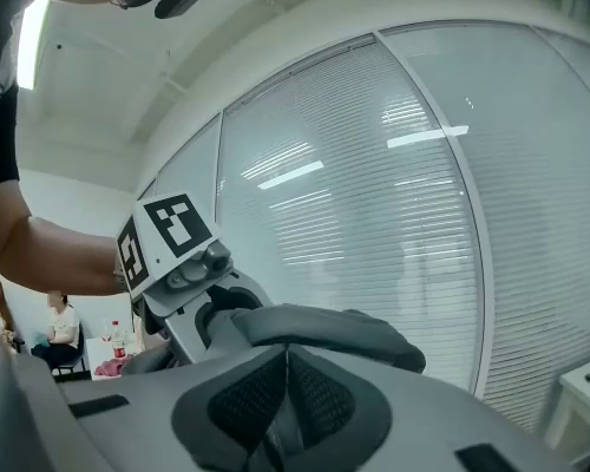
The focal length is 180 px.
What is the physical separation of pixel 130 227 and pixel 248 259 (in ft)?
2.29

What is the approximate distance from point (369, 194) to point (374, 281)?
29.4 cm

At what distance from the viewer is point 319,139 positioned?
0.72 meters

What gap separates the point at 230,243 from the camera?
863mm

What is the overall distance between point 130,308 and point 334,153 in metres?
2.80

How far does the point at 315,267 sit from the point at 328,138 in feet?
1.73

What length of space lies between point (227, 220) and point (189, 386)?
0.92 metres

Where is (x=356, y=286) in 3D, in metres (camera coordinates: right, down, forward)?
(0.208, 0.164, 0.565)

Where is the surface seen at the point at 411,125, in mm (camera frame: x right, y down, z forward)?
(421, -408, 544)

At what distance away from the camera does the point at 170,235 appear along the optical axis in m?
0.13

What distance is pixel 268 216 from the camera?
0.78 m

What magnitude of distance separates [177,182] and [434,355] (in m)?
1.85

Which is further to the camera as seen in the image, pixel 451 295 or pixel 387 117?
pixel 387 117

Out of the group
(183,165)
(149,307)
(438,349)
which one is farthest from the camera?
(183,165)

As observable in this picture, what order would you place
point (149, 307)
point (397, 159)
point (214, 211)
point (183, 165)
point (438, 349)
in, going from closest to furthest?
point (149, 307)
point (438, 349)
point (397, 159)
point (214, 211)
point (183, 165)

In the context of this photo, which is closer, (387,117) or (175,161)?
(387,117)

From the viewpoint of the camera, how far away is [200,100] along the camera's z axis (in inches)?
54.94

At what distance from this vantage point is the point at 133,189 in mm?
2059

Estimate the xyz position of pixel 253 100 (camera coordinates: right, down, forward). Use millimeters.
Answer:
(-254, -868, 995)

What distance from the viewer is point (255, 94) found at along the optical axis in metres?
1.00

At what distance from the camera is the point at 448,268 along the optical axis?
1.442 ft

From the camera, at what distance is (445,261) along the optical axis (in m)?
0.45

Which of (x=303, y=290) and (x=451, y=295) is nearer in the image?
(x=451, y=295)
